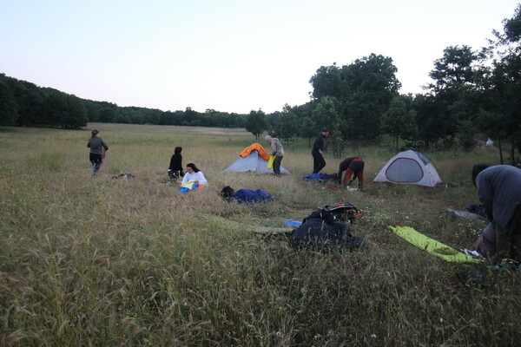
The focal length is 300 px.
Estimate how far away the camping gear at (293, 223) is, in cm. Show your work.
Edge pixels: (284, 222), (300, 224)
True span ≈ 29.4 cm
Span in pixels = √((300 − 284)² + (224 − 222)²) = 16 px
Depth = focal length × true span / span in pixels = 300 × 29.4 / 16 = 551.2 cm
